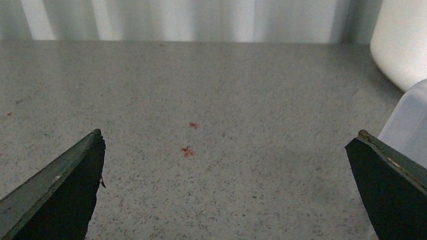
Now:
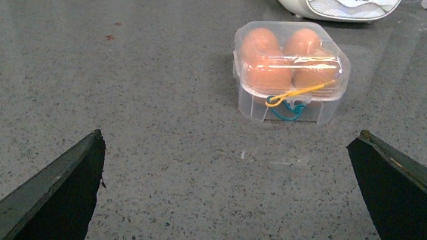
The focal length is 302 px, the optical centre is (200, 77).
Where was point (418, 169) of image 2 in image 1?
on the gripper
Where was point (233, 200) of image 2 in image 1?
out of view
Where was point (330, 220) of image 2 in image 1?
out of view
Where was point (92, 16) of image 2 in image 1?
[160, 107]
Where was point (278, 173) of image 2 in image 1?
out of view
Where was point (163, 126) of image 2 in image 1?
out of view
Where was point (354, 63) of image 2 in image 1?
out of view
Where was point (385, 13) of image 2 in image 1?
out of view
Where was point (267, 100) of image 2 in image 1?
out of view
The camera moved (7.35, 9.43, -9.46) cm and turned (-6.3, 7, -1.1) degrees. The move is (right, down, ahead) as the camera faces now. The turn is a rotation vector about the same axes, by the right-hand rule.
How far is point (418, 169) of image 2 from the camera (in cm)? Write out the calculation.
Same point in image 1: it moves with the camera, so can't triangulate
Depth ~ 7.8 cm
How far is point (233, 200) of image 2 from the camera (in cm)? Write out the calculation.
Same point in image 1: out of view, so can't triangulate
Depth ~ 21.1 cm
